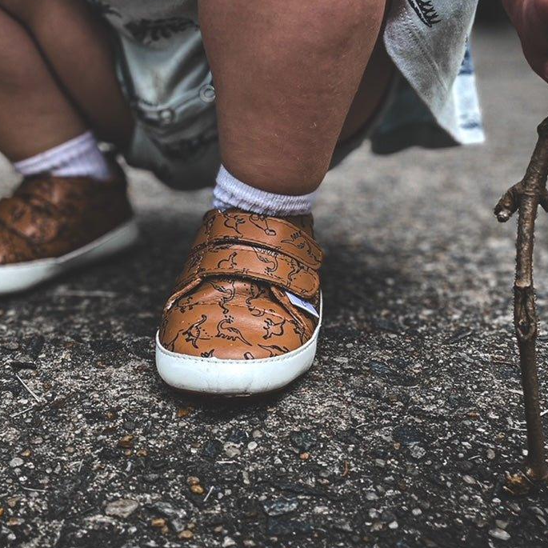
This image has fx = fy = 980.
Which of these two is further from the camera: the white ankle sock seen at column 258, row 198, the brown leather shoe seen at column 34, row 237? the brown leather shoe
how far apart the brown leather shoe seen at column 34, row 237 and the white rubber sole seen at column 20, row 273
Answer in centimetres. 2.4 centimetres
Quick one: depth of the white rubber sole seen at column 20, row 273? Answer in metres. 0.563 metres
